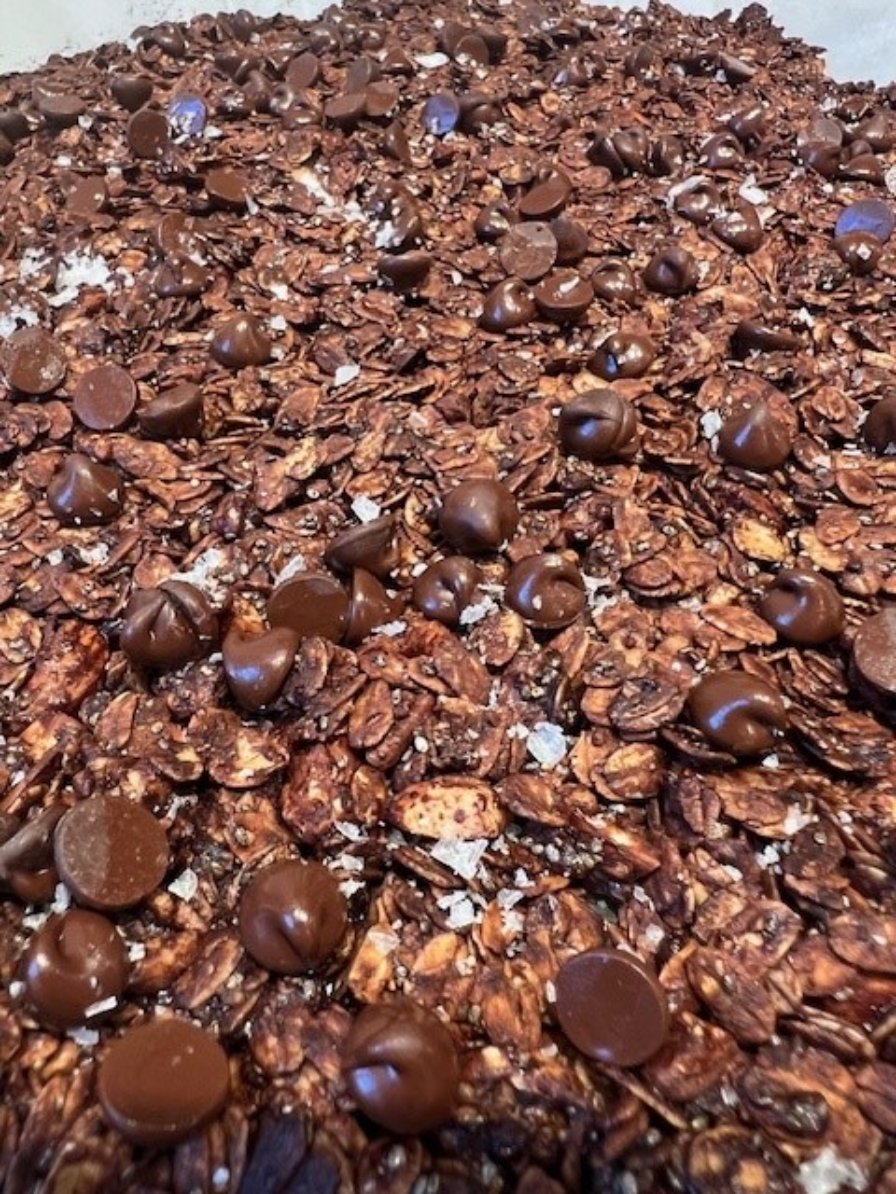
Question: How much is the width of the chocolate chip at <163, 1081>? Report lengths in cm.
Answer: ~1.1 centimeters

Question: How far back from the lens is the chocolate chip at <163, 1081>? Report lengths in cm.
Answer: ~11.5 centimeters

